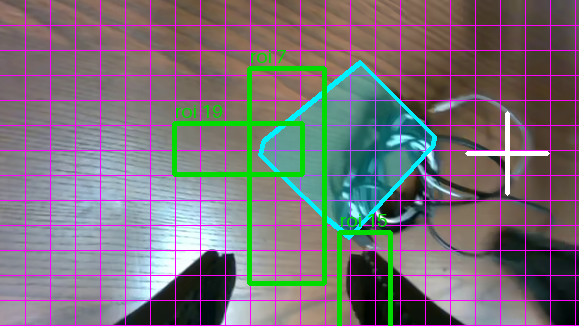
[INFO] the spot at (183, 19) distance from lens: 190 mm
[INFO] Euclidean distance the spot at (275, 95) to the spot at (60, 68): 137 mm
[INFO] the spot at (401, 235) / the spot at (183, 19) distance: 295 mm
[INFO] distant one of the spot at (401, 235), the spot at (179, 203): the spot at (401, 235)
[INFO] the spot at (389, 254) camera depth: 331 mm
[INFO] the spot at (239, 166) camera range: 234 mm
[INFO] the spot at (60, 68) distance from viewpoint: 174 mm
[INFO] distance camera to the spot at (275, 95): 227 mm
